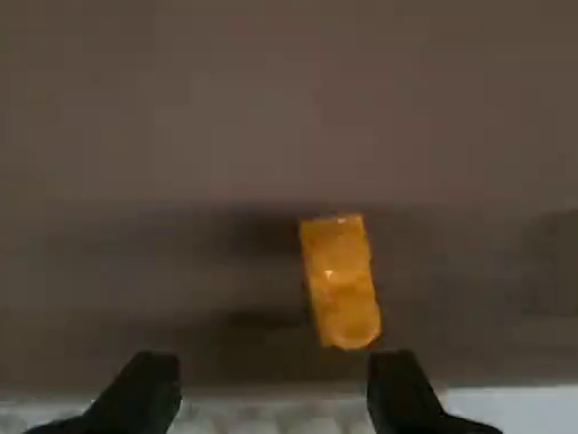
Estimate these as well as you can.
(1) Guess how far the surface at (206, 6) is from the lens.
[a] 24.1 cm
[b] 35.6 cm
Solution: a
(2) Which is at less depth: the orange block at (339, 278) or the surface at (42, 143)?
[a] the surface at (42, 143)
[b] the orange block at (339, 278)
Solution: b
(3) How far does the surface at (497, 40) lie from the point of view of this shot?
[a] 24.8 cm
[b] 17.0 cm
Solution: a
